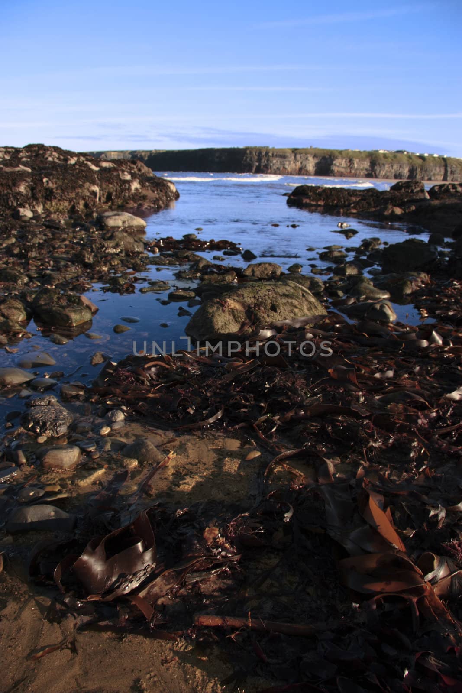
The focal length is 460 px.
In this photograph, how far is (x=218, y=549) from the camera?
211 cm

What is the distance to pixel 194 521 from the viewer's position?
2318 millimetres

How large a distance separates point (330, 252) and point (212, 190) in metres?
23.4

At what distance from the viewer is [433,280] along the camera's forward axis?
346 inches

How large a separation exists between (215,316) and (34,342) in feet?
6.51

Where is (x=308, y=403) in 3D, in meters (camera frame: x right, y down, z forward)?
(0.58, 0.42, 3.38)

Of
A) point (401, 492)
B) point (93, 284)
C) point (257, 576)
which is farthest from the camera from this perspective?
point (93, 284)

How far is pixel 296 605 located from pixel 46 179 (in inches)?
649

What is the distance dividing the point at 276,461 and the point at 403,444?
0.88m

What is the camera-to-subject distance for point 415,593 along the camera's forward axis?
1.82m

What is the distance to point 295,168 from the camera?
7381 centimetres

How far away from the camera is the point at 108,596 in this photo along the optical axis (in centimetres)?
188

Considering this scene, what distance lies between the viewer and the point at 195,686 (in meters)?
1.59

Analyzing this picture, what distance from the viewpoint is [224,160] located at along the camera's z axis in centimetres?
7831

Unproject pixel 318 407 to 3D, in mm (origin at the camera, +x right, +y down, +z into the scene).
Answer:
(616, 431, 3211)

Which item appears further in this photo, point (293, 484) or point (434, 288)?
point (434, 288)

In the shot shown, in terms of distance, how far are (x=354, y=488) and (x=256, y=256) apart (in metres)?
8.58

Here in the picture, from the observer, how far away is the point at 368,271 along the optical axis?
31.3 feet

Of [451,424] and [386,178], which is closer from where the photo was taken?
[451,424]

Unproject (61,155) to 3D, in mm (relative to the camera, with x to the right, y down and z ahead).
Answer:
(-7615, -8577, 20469)

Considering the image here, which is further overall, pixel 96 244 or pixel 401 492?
pixel 96 244

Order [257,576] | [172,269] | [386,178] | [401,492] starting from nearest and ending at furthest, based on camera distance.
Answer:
[257,576] < [401,492] < [172,269] < [386,178]

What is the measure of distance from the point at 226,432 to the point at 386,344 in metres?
2.30
